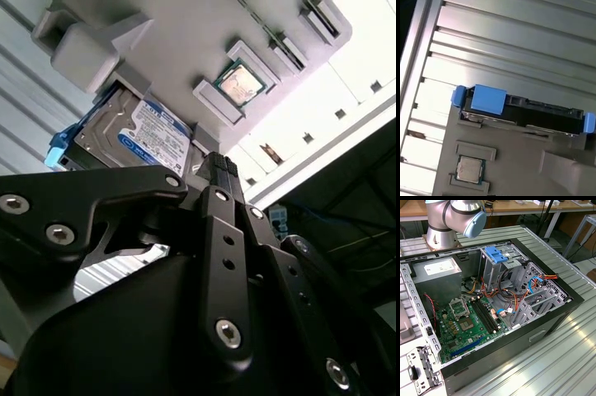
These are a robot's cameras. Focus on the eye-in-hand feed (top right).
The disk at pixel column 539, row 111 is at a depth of 0.209 m.
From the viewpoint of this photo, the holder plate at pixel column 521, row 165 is 0.347 m away.
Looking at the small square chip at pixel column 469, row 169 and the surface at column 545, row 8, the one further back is the surface at column 545, row 8.
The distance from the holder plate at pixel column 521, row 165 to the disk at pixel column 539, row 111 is 0.161 m.
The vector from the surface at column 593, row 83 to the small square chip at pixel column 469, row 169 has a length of 0.222 m.
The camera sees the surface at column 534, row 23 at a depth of 0.380 m.
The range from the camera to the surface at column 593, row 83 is 0.378 m.
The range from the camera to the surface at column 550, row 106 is 0.211 m.
